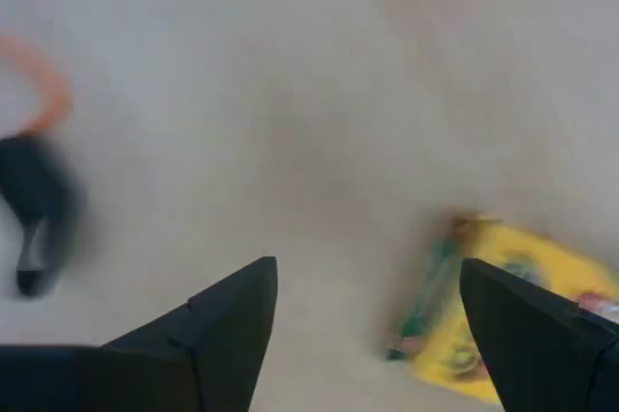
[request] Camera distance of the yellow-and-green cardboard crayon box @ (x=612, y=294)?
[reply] about 0.147 m
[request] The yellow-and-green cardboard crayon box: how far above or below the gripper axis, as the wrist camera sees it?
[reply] 0.027 m down
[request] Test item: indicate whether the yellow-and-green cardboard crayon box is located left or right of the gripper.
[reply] right
